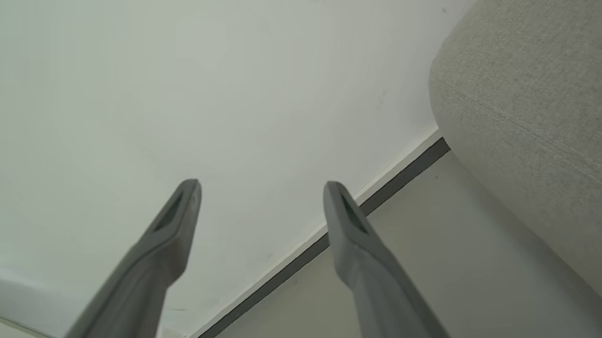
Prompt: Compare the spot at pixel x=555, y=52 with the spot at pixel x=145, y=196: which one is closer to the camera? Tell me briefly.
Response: the spot at pixel x=555, y=52

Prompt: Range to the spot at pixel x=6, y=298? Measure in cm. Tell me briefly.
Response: Maybe 83.2 cm.

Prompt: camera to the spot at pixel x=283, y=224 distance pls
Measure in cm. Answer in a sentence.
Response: Its depth is about 80.7 cm.

